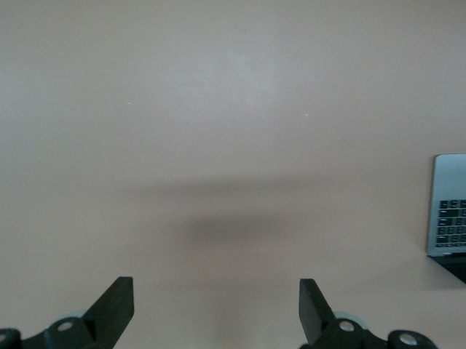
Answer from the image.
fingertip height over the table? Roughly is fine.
about 15 inches
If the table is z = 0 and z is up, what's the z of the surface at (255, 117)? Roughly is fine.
about 0 inches
